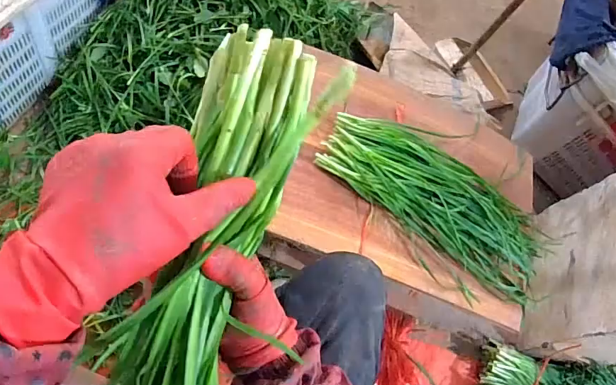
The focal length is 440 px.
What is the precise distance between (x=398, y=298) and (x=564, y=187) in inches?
26.09

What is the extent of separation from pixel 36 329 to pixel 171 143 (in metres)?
0.119

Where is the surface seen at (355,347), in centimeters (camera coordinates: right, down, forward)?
(5.5, 16.4, 44.9)

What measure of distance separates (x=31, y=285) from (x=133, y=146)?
0.086m

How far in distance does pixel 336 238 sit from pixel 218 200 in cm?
43.9

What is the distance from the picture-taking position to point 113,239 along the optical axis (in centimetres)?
19.3

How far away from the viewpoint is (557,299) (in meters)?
0.923

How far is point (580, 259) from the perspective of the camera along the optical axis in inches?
35.61

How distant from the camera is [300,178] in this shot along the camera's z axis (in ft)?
2.208

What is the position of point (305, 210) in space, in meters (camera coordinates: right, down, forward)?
(-0.004, 0.026, 0.662)

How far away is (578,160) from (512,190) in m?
0.436

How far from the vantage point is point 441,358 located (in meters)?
0.940

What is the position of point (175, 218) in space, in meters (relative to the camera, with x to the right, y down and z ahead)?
(-0.067, 0.013, 0.215)

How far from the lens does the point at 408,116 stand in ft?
2.614

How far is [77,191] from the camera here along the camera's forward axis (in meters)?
0.193

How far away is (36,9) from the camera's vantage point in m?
0.724

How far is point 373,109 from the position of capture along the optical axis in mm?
788

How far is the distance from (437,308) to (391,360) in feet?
0.639
